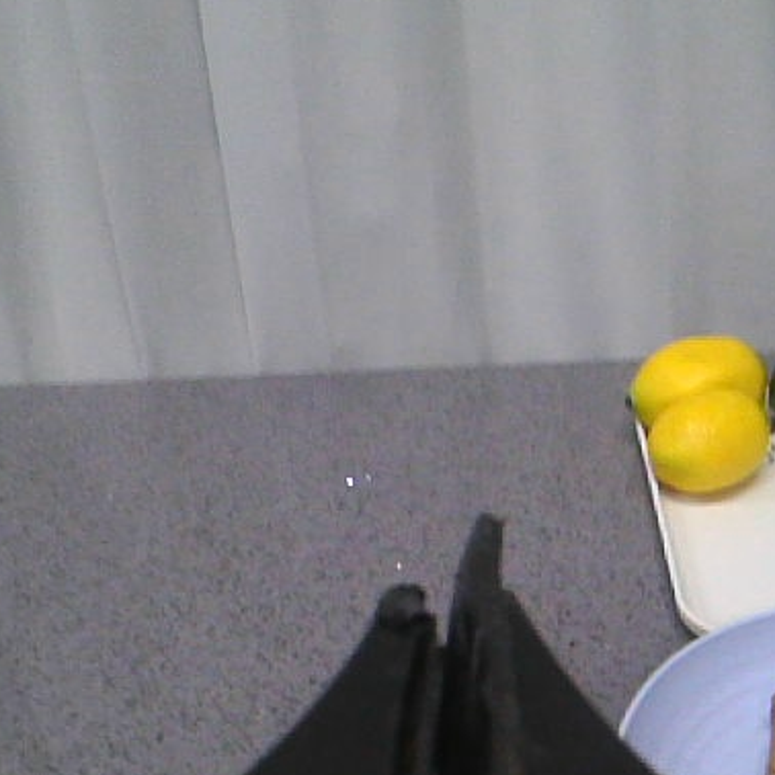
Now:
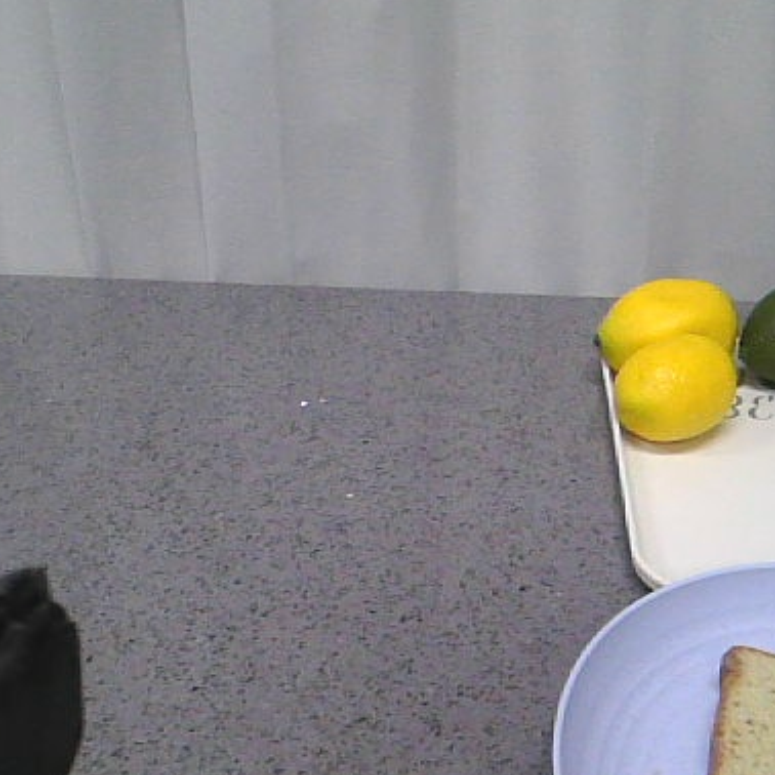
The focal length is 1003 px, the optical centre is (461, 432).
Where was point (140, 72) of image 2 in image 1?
[179, 186]
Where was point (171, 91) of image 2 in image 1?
[209, 200]
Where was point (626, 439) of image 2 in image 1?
[663, 493]
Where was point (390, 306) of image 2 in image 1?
[427, 384]
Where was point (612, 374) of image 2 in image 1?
[645, 431]
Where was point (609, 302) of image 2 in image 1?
[638, 363]
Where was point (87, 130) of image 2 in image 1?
[133, 242]
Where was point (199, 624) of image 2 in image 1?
[262, 698]
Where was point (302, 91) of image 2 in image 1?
[330, 189]
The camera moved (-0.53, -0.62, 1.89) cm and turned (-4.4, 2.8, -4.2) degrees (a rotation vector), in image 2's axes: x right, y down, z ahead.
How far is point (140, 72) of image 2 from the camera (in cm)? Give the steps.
Same point in image 1: (179, 186)
Lens distortion: small
Corrected for the turn = (179, 186) rotated by (4.4, -2.8, 4.2) degrees = (141, 75)
Disparity in y = 75 - 72 = 3 px, too small to triangulate
Estimated depth ~ 68.0 cm
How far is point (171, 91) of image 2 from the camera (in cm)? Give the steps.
Same point in image 1: (209, 200)
Lens distortion: small
Corrected for the turn = (209, 200) rotated by (4.4, -2.8, 4.2) degrees = (171, 93)
Disparity in y = 93 - 91 = 2 px, too small to triangulate
Estimated depth ~ 68.5 cm
